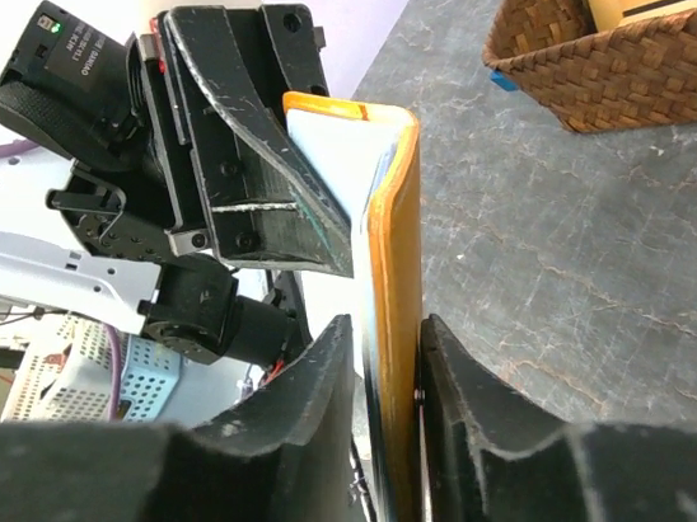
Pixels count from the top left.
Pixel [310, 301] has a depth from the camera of 57.5 cm.
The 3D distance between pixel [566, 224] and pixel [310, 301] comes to 31.7 cm.
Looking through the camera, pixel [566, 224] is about 31.3 cm away.
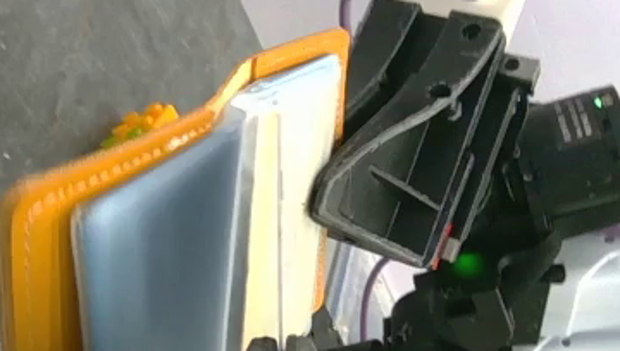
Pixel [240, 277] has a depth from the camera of 17.8 cm.
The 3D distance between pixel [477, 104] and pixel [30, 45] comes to 22.1 cm.
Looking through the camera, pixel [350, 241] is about 27.5 cm away.
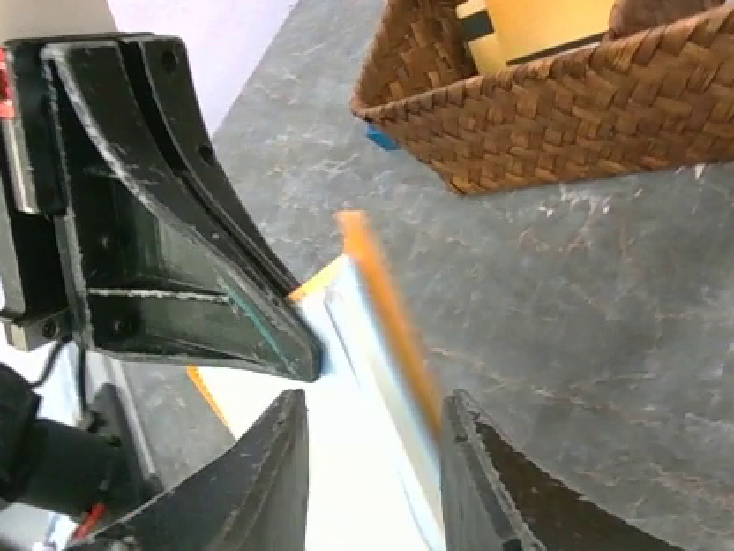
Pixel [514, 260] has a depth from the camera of 36.2 cm.
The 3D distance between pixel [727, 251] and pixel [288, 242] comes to 31.8 cm.
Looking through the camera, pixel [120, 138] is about 23.3 cm away.
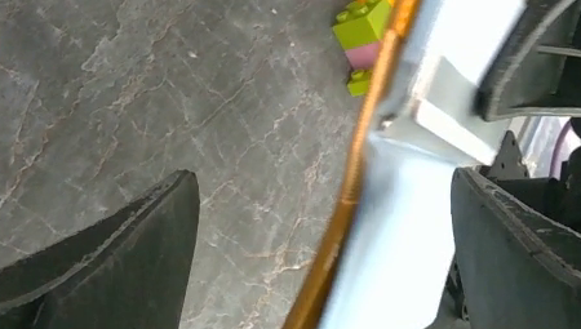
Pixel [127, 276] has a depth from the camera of 10.0 cm.
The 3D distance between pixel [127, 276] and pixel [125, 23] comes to 19.7 cm.
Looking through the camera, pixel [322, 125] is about 36.5 cm away.
